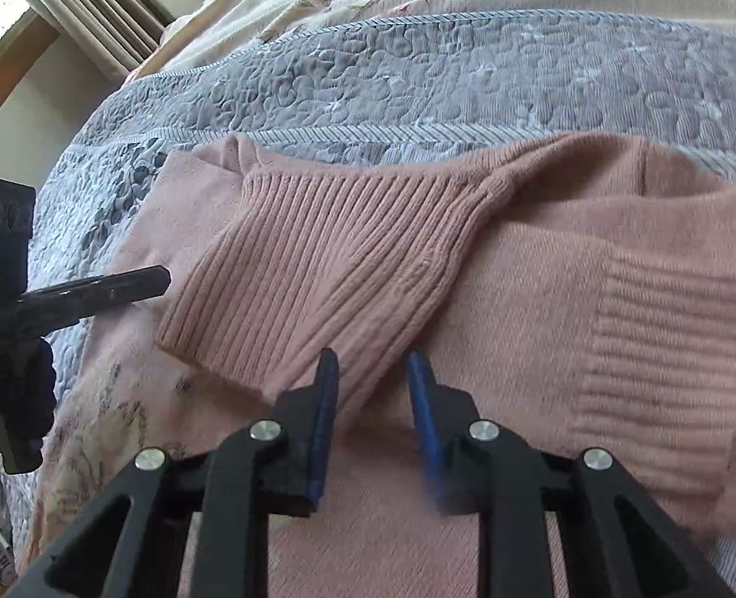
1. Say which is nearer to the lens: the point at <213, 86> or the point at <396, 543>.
The point at <396, 543>.
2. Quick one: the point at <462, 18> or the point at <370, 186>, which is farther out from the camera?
The point at <462, 18>.
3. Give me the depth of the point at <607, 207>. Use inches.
5.9 in.
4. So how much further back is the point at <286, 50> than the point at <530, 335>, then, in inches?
8.1 in.
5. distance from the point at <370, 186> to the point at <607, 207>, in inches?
5.1 in.
